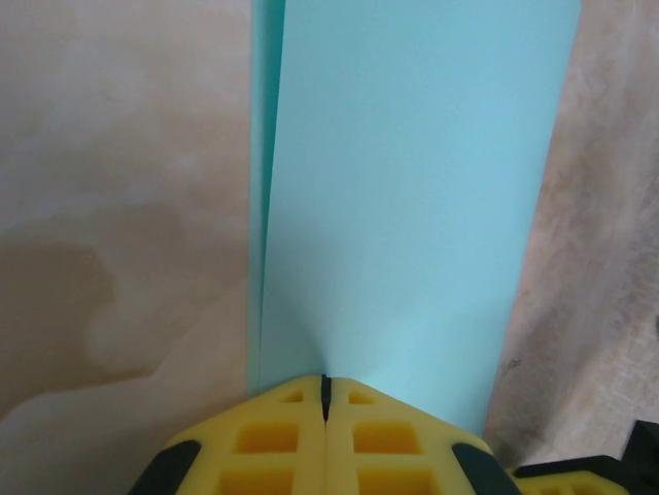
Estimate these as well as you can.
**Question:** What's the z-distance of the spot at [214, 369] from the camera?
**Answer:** The camera is separated from the spot at [214, 369] by 3.0 inches.

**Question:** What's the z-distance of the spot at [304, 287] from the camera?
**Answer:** The camera is separated from the spot at [304, 287] by 3.3 inches.

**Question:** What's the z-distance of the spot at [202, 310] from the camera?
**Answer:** The camera is separated from the spot at [202, 310] by 2.8 inches.

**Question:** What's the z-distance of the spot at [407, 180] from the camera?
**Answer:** The camera is separated from the spot at [407, 180] by 3.8 inches.

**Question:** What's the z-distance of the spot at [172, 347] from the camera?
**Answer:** The camera is separated from the spot at [172, 347] by 2.8 inches.

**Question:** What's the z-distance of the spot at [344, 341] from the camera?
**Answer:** The camera is separated from the spot at [344, 341] by 3.8 inches.

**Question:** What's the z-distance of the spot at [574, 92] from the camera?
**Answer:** The distance from the camera to the spot at [574, 92] is 5.3 inches.

